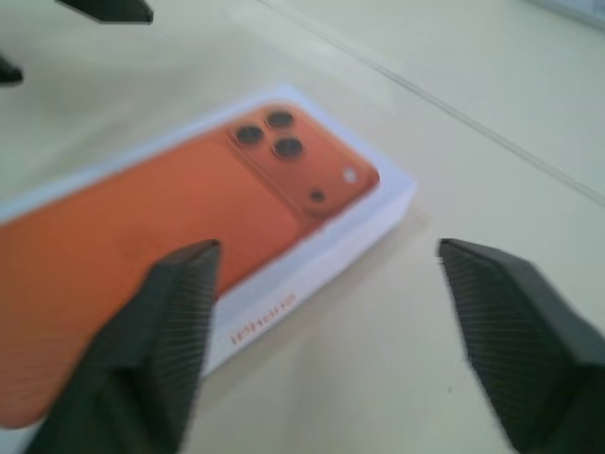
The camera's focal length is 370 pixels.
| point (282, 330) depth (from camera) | 160 mm. |
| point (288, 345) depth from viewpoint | 155 mm. |
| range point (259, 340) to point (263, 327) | 7 mm. |
